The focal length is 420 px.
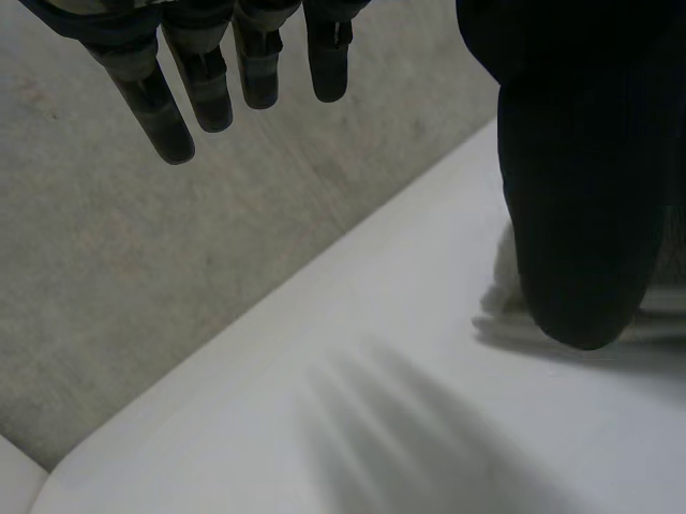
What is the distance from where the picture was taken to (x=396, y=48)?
2.306 feet

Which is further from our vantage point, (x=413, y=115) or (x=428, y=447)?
(x=413, y=115)

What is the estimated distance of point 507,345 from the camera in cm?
26.2

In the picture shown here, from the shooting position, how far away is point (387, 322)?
371 millimetres

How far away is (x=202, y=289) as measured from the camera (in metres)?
0.643

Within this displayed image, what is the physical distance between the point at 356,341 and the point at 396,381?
0.086 m

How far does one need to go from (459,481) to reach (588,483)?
0.190 feet

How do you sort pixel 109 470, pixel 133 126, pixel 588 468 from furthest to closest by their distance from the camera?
pixel 133 126
pixel 109 470
pixel 588 468

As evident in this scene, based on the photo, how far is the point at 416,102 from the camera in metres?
0.728

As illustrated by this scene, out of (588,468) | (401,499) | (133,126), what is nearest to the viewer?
(588,468)

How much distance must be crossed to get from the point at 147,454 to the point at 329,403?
242 millimetres

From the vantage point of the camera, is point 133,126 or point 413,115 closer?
point 133,126

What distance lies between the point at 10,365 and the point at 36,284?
118mm

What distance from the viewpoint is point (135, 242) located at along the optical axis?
60.2 cm

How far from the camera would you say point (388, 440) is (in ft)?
0.829

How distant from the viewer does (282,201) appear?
0.669 meters

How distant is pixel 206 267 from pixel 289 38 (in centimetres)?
37.4

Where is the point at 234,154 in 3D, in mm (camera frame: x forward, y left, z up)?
(634, 166, 160)

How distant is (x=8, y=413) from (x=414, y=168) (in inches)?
28.22

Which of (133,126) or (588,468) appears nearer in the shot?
(588,468)

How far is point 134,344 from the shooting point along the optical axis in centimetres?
61.9

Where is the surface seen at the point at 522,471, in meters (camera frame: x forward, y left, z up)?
(0.188, -0.081, -0.095)

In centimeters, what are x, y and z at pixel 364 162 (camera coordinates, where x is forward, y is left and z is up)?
(70.9, -3.5, 16.6)
